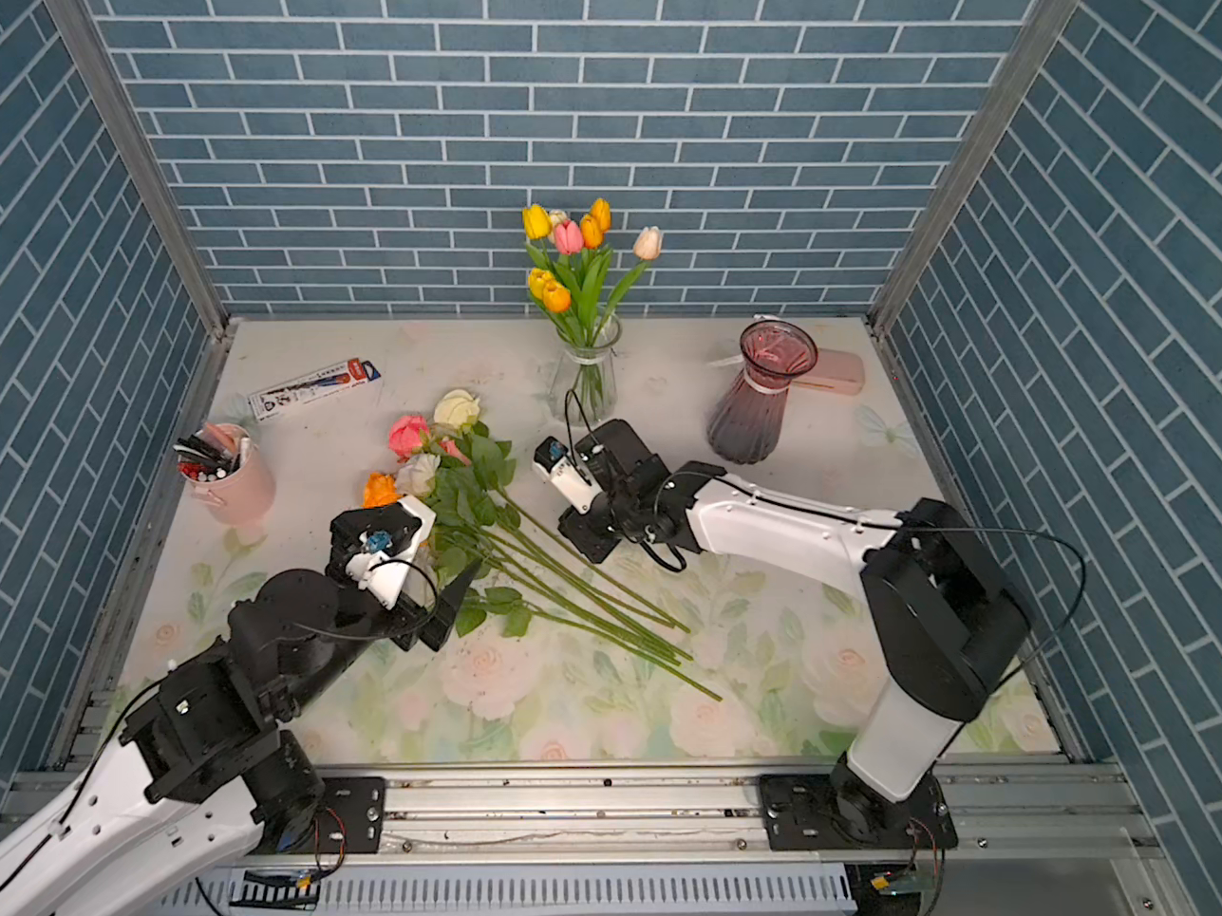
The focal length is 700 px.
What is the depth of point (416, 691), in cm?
83.7
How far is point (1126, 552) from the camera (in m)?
0.774
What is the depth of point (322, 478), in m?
1.021
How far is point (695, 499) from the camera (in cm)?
64.3
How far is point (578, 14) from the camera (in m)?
0.873
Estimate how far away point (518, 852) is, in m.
0.736
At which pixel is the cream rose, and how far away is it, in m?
(455, 405), 1.060 m
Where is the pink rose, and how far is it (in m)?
(404, 436), 1.001 m
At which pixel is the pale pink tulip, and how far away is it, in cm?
(648, 247), 93.5 cm
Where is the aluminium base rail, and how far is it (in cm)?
(474, 853), 73.7 cm
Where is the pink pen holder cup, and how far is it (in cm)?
(232, 473), 89.5 cm
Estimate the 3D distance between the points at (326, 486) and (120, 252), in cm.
44.0
